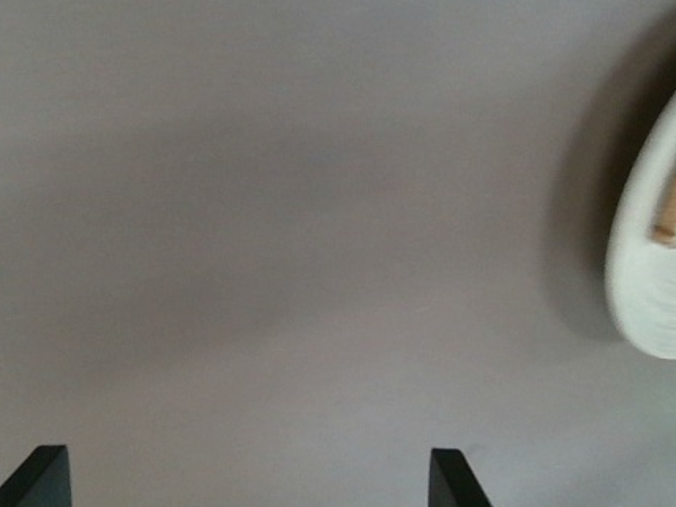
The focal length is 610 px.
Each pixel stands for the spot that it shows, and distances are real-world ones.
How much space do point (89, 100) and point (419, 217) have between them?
0.677ft

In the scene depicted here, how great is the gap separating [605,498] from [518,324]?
335 mm

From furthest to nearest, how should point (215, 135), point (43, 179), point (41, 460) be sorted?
point (215, 135) > point (43, 179) > point (41, 460)

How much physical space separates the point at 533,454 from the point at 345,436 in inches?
8.84

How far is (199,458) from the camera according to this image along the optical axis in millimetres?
388

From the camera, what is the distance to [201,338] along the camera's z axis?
34.7 cm

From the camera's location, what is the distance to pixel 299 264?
1.171 ft

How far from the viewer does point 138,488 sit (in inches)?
14.73

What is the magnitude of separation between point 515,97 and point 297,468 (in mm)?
288

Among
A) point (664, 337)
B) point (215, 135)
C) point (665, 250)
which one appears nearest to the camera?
point (215, 135)

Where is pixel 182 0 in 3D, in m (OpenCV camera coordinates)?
(-0.068, -0.111, 0.263)

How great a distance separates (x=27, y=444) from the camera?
322 millimetres

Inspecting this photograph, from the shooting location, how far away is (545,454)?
588 mm

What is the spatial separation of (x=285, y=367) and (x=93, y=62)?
8.45 inches

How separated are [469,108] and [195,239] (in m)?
0.18

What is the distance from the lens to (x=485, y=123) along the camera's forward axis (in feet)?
1.24

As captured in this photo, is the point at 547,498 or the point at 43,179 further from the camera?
the point at 547,498

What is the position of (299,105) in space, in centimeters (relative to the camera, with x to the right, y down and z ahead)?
(-2.0, -7.6, 31.2)

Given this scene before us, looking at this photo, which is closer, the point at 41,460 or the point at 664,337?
the point at 41,460

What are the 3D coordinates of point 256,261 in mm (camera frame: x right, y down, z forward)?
(-46, 4, 341)

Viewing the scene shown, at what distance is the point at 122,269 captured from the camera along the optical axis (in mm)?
304

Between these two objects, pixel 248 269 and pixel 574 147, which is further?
pixel 574 147

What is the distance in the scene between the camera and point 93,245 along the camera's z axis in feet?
0.96
